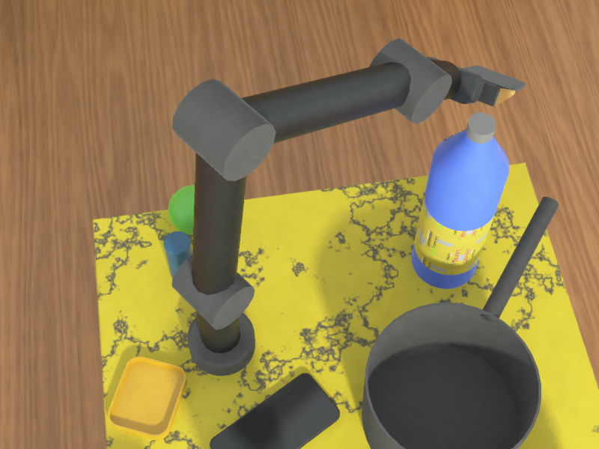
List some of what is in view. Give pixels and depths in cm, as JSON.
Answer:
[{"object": "bottle", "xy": [460, 203], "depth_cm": 112.4}, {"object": "cylinder", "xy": [177, 250], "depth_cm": 123.8}]

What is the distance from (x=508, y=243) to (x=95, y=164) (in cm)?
119.8

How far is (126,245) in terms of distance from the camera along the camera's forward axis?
4.393 ft

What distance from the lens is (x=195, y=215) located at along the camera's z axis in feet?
3.246

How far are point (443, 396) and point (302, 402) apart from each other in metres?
0.175

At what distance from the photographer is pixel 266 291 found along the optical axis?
1305 millimetres

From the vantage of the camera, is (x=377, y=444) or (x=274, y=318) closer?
(x=377, y=444)

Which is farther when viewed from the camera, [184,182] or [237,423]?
[184,182]

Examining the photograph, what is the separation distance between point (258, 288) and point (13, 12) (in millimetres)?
1493

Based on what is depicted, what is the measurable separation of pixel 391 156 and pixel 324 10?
0.466 meters

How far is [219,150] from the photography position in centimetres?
86.7

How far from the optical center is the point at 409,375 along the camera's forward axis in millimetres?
1243

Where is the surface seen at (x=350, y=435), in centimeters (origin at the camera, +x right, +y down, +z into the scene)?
(6.2, 25.8, 120.8)

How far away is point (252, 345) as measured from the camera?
4.045 ft

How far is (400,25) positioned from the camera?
2475mm

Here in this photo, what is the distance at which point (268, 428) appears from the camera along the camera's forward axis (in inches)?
47.37

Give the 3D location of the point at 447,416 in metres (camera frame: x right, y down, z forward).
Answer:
(0.182, 0.236, 1.216)

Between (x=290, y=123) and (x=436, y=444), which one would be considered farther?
(x=436, y=444)
